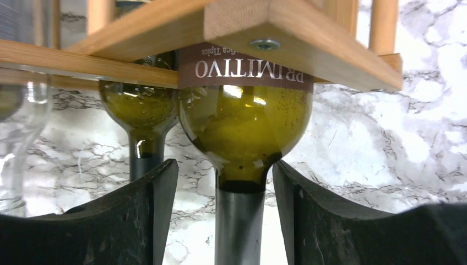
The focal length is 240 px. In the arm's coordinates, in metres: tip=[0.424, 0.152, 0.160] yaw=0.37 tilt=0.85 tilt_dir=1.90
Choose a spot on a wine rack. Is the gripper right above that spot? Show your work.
Wine rack: pixel (310, 26)
Where the gripper would land: (226, 164)
Gap right in the picture ≈ 0.021 m
Gap up in the picture ≈ 0.045 m
Picture right, in the arm's axes = (cos(yaw), sin(yaw)) = (cos(0.37), sin(0.37)) = (0.932, 0.362)
Picture up, in the arm's axes = (-sin(yaw), cos(yaw)) = (-0.362, 0.932)
Move = gap right × picture right + gap up × picture up = 0.021 × (0.932, 0.362) + 0.045 × (-0.362, 0.932) = (0.003, 0.050) m
Goal = tip + move = (0.424, 0.152) + (0.003, 0.050) = (0.427, 0.202) m
Distance to move = √(0.003² + 0.050²) = 0.050 m
Lined up (within 0.02 m)? 0.050 ≥ 0.02, so no
